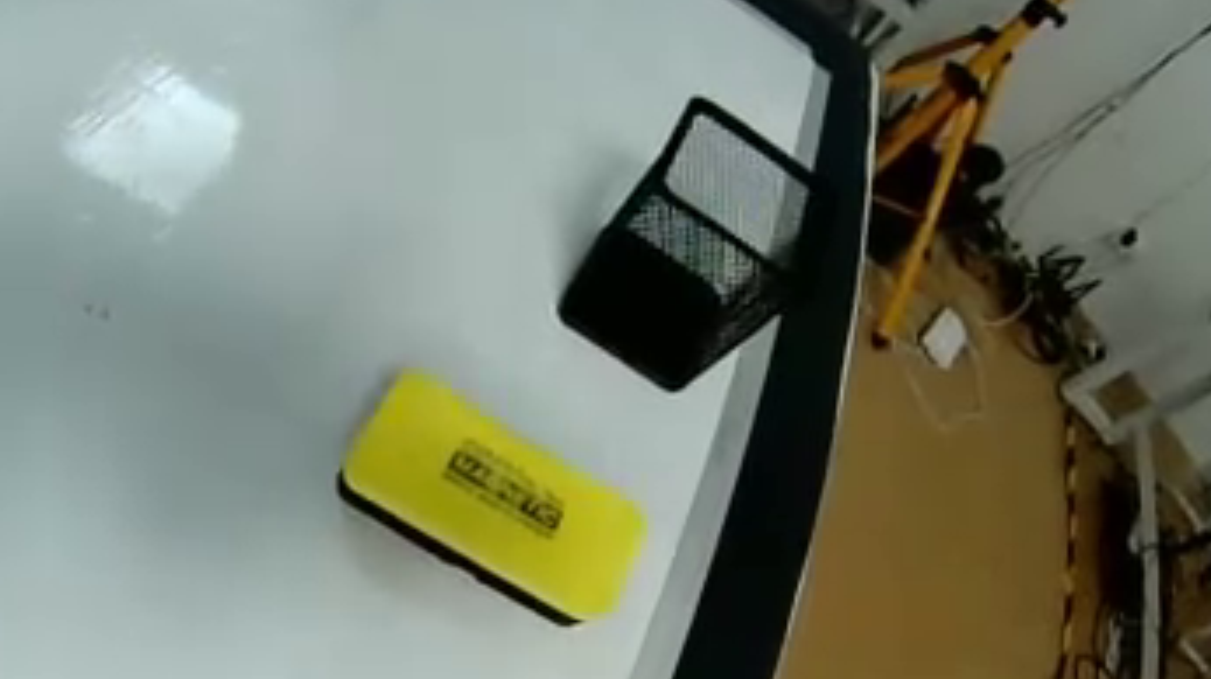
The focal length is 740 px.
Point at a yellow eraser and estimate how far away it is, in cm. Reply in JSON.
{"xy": [449, 477], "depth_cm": 26.2}
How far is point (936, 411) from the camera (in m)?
1.697
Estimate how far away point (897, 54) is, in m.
1.791
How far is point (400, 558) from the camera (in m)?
0.269
